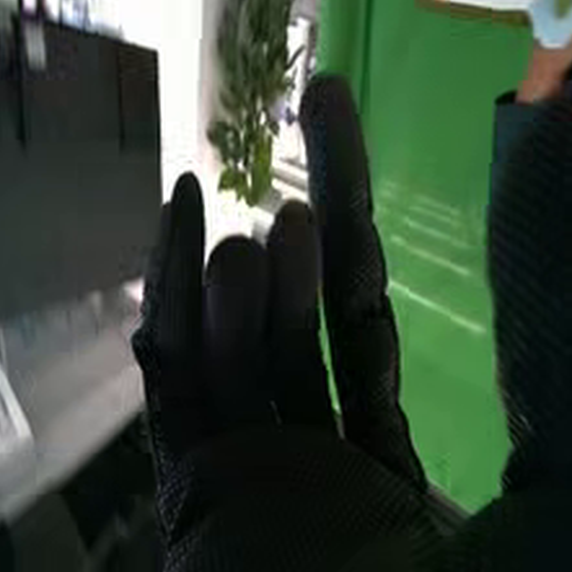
Prompt: Could you estimate how far the point at [498, 428] is from the camera? Tell me briefly.
Response: Approximately 1.27 meters.

Prompt: For the point at [420, 27] and the point at [89, 418], whose distance to the camera is larger? Answer in a sentence.
Response: The point at [89, 418] is deeper.

Prompt: Would the point at [482, 130] be farther from the viewpoint than the point at [239, 185]? Answer yes or no.
Response: No

Prompt: Seen from the camera, which is farther off, the point at [355, 47] or the point at [128, 454]? Answer in a sentence.
Response: The point at [128, 454], it's more distant.

Prompt: What's the straight distance from the point at [482, 130] over to the point at [128, 454]? Tell me briefly.
Response: Somewhere around 2.66 meters.

